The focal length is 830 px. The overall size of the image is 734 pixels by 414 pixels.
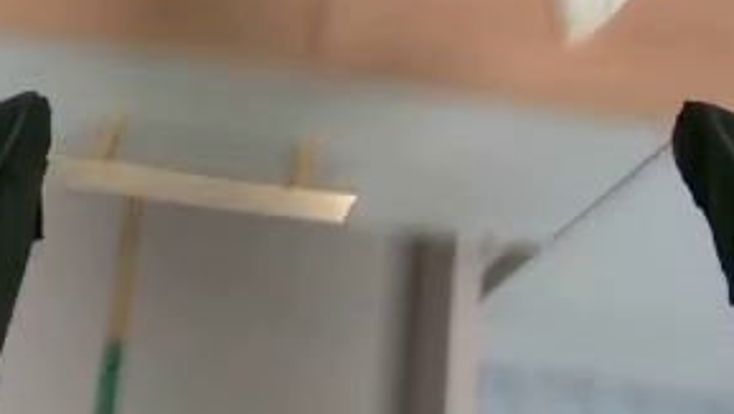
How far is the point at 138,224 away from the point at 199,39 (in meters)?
0.406

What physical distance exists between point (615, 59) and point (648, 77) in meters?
0.014

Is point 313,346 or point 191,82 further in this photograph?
point 313,346

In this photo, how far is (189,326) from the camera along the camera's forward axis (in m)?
0.651

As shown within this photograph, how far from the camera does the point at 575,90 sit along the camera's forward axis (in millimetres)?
311

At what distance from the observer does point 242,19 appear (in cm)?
29.7

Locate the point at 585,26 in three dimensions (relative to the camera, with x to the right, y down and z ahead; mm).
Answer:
(83, -69, 319)

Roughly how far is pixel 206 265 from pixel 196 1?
0.396 m

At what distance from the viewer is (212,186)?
0.418 m

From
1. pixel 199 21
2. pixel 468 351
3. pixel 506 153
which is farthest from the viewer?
pixel 468 351

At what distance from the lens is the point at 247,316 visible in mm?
659

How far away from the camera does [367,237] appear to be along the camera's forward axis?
0.680m

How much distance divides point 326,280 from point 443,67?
388 mm

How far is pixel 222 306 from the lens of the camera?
65.8cm

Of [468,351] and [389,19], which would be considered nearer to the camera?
[389,19]

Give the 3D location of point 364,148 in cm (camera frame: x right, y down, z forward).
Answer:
(-0.2, -2.8, 40.1)

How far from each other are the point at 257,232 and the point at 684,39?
1.376ft

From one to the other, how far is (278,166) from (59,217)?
316mm

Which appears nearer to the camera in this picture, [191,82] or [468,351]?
[191,82]

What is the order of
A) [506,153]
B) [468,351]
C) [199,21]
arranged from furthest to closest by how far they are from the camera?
[468,351]
[506,153]
[199,21]

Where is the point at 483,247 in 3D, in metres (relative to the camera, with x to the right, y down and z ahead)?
(0.076, 0.026, 0.563)

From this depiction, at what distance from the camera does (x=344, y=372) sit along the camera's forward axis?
0.653m

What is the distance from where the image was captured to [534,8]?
318mm
